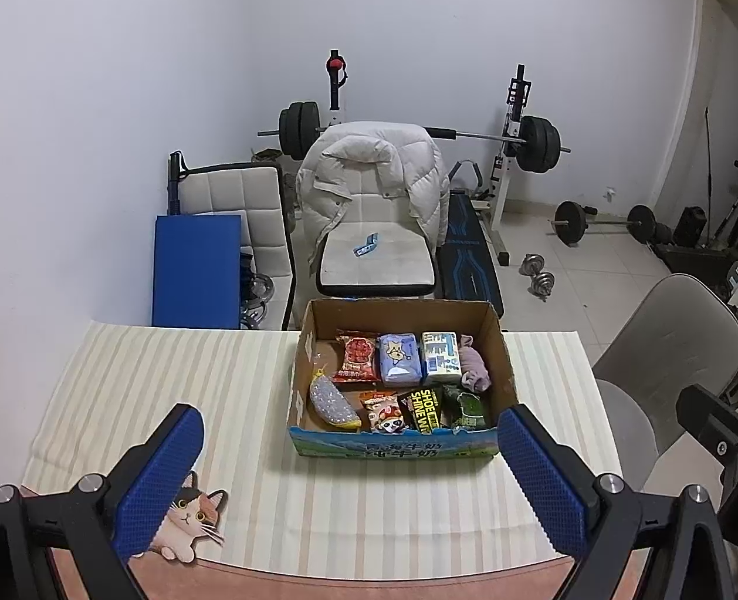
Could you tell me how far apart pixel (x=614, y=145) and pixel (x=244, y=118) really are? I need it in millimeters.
2409 millimeters
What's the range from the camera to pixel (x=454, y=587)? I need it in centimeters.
39.7 centimeters
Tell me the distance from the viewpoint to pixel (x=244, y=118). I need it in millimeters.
1691 millimeters
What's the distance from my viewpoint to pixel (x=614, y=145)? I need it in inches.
75.9 inches
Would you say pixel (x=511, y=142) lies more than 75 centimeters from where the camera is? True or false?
true
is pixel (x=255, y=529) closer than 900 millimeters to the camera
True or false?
true
